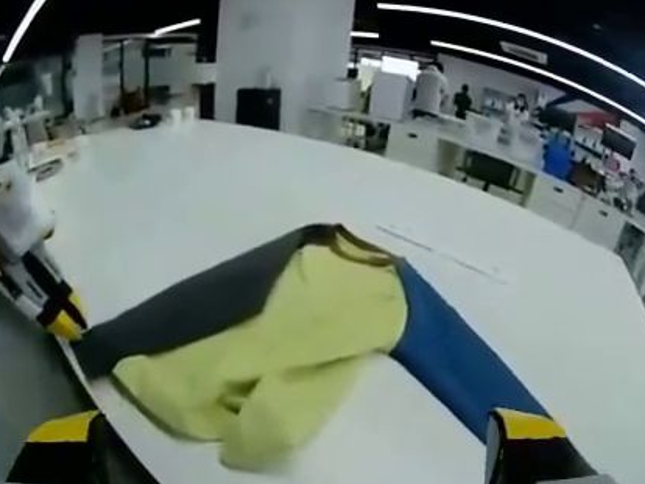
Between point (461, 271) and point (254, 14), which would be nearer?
point (461, 271)

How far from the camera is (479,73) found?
17.845 ft

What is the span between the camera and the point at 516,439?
78mm

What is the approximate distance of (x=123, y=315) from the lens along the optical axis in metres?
0.35

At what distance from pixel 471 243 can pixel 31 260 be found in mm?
761

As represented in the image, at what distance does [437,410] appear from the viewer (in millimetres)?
299

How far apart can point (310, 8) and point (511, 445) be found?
3416mm

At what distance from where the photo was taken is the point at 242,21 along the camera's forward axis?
2.77 meters

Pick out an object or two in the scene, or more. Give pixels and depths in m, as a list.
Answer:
- grey sleeve (179,308): 0.376 m
- table (553,304): 0.503 m

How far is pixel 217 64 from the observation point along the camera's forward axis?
3.13 metres

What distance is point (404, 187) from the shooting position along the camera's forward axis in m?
0.94

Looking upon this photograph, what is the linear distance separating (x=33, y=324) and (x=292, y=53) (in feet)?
9.81

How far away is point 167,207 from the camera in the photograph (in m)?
0.65

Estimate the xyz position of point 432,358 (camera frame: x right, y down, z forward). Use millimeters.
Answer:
(132, 135, 359)

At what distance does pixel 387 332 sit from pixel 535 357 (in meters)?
0.23

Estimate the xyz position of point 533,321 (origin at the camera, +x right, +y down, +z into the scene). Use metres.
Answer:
(0.350, 0.120, 0.451)

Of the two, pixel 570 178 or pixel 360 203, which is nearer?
pixel 360 203

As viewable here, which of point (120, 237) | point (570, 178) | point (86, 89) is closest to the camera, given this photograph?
point (120, 237)
